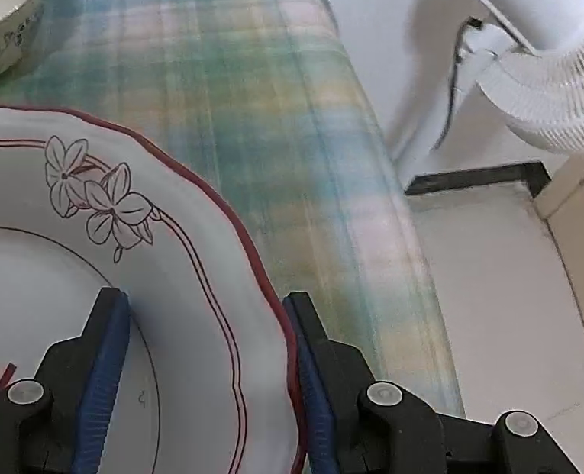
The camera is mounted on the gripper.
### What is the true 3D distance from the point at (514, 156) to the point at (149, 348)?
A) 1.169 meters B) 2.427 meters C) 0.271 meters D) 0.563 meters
A)

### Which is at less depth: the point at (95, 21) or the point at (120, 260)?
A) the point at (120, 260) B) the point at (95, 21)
A)

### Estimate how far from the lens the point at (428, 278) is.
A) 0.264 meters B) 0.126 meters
A)

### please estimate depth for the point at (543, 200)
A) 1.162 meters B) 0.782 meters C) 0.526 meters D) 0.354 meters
A)

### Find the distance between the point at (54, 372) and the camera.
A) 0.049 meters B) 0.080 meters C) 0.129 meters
B)

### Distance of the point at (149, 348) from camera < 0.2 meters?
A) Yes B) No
A)

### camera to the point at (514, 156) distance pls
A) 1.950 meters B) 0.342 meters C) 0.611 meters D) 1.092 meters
D)

